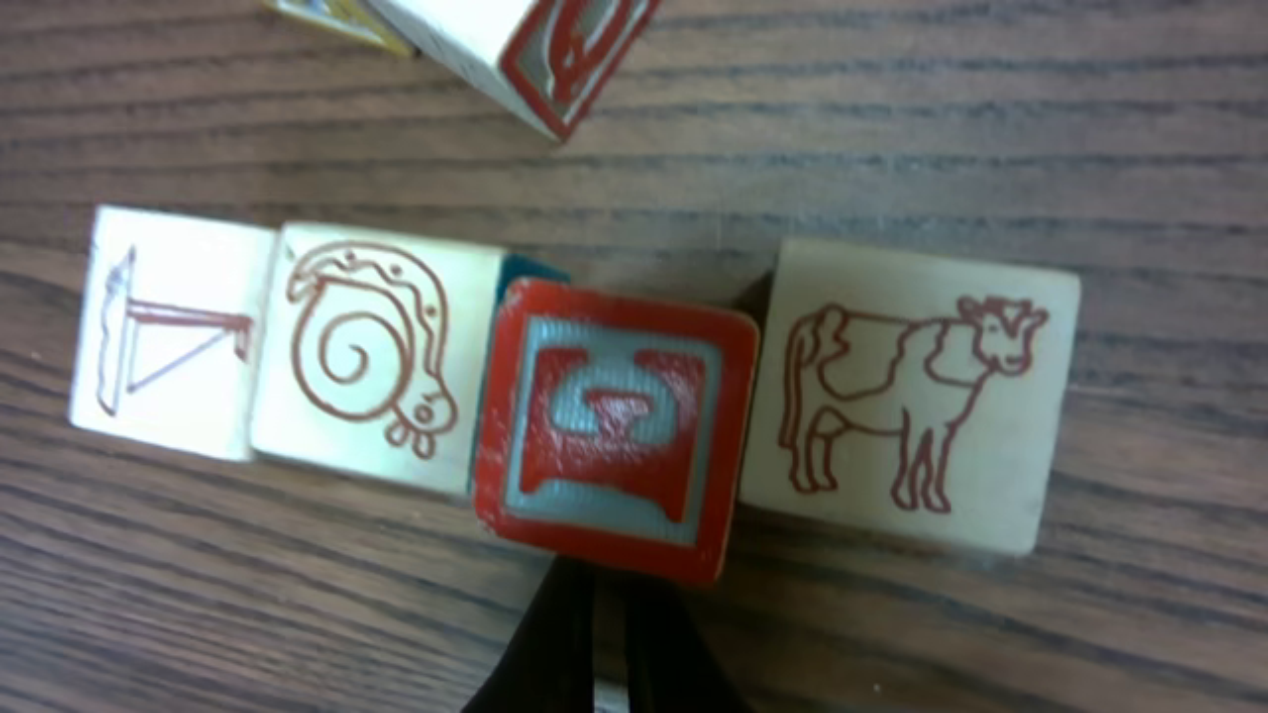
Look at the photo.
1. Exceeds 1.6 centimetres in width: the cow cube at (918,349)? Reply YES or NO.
YES
